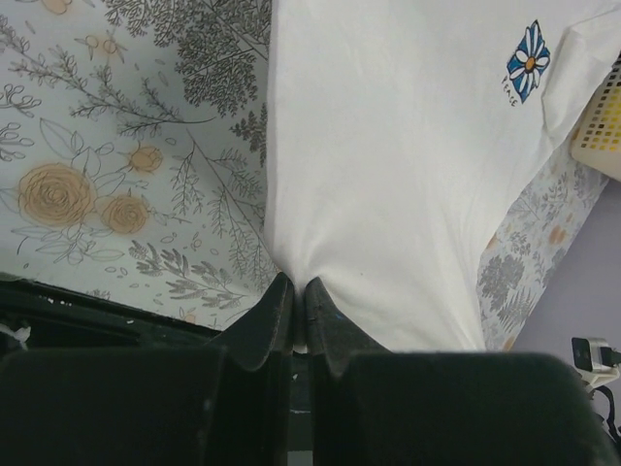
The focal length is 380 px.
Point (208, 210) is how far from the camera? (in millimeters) Approx. 284mm.
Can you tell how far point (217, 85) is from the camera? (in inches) Approx. 10in.
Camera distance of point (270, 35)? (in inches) Approx. 10in.
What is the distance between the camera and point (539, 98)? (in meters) Approx. 0.50m.
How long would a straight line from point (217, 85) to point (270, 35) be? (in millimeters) Approx. 53mm.
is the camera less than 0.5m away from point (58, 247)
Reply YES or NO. YES.
